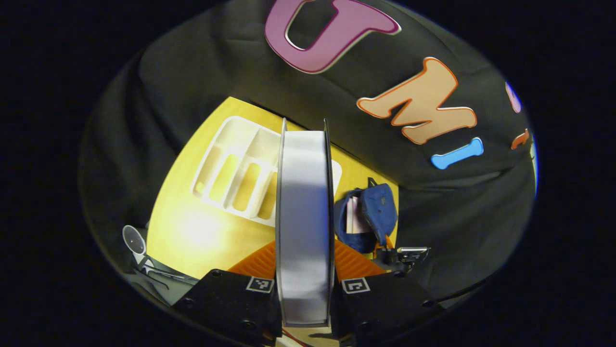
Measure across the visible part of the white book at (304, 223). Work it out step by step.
True size ≈ 4.0 cm
Opposite edges: (276, 223), (333, 223)
Apparent size = 333 − 276 = 57 px
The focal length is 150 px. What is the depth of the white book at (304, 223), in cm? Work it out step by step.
Depth = focal length × true size / apparent size = 150 × 4.0 / 57 = 10.5 cm
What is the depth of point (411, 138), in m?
0.439
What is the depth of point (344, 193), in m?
0.681
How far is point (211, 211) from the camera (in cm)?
40.5
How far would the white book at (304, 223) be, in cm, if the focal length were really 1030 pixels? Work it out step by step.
Depth = focal length × true size / apparent size = 1030 × 4.0 / 57 = 72.3 cm
